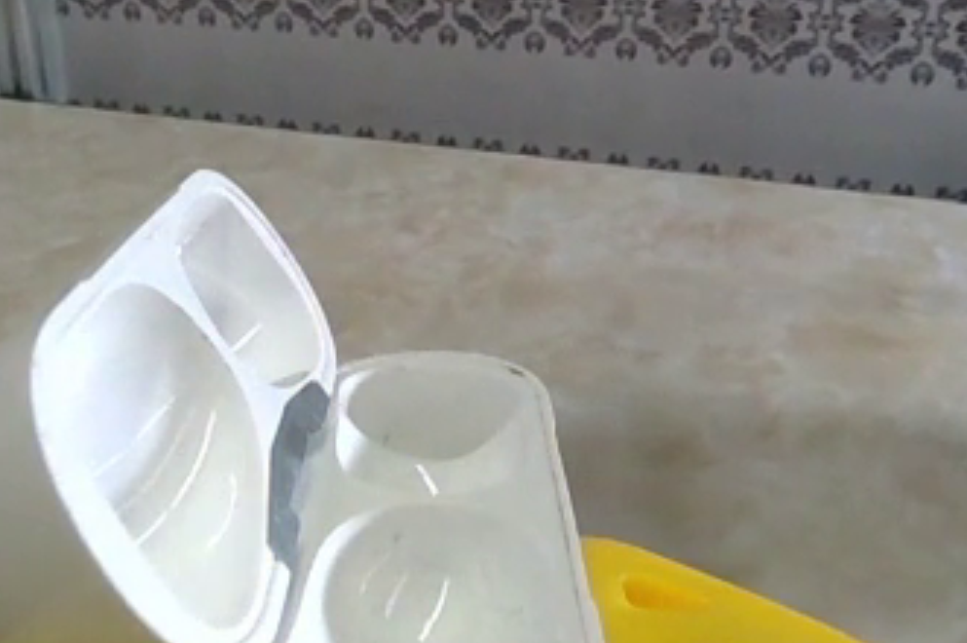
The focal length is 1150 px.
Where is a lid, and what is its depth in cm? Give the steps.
Pixel: (153, 439)
Opposite edges: (35, 334), (283, 610)
Size in the image = √((283 - 35)² + (610 - 334)²) = 371 px
True size ≈ 2.1 cm
Depth = focal length · true size / size in the image = 1150 · 2.1 / 371 = 6.5 cm
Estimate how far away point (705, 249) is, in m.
0.577
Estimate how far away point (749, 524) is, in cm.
38.8
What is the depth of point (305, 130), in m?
0.833
